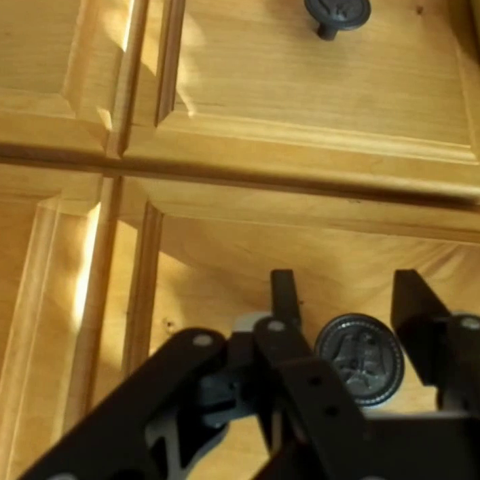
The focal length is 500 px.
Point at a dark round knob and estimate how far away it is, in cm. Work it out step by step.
Pixel: (343, 10)
Endpoints: (311, 15), (369, 15)
Apparent size = 369 - 311 = 58 px
Actual size ≈ 2.6 cm
Distance from the camera = focal length · actual size / apparent size = 500 · 2.6 / 58 = 22.4 cm
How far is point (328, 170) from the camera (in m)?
0.220
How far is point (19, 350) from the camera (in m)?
0.166
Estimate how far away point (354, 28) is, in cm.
22.1
